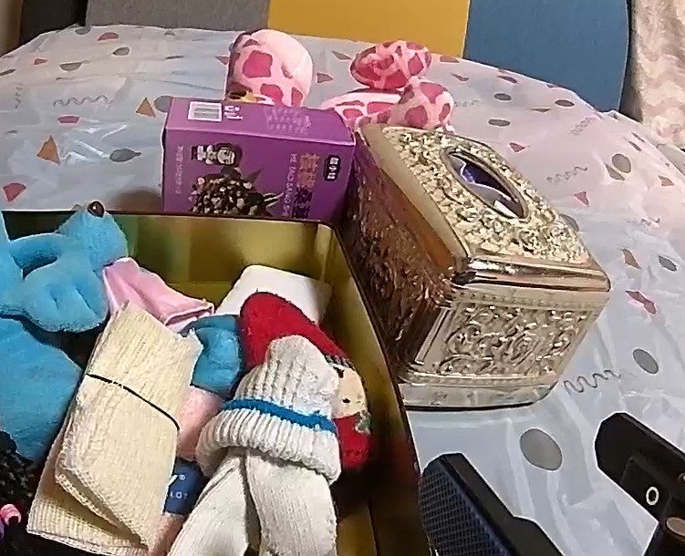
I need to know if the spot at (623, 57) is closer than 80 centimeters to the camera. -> no
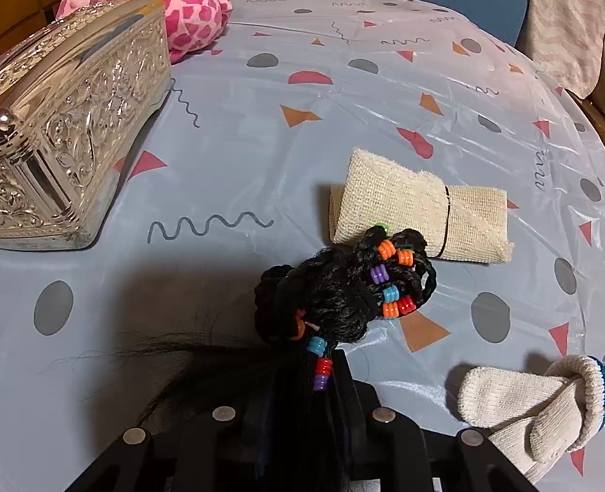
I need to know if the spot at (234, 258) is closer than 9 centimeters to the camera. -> no
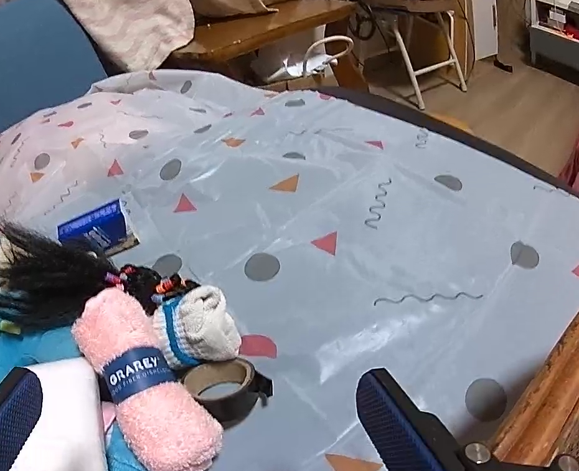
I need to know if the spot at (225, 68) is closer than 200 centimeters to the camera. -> yes
